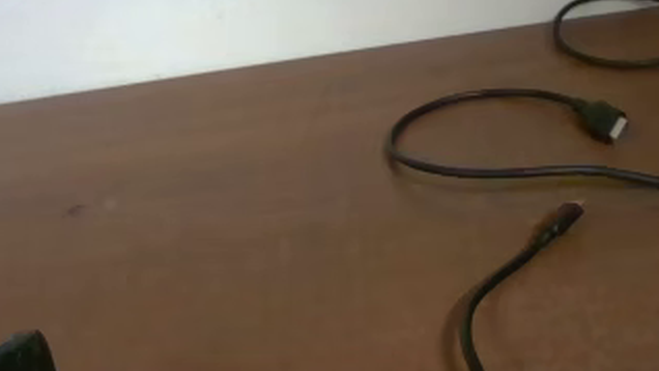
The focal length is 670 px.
Question: Find which of the spot at pixel 11,160 and the spot at pixel 454,166 lies farther from the camera.
Answer: the spot at pixel 11,160

Question: Give me the depth of the spot at pixel 235,141.
Answer: ~51.6 cm

Question: What's the range from the camera to the spot at pixel 332,119?
Answer: ~51.9 cm

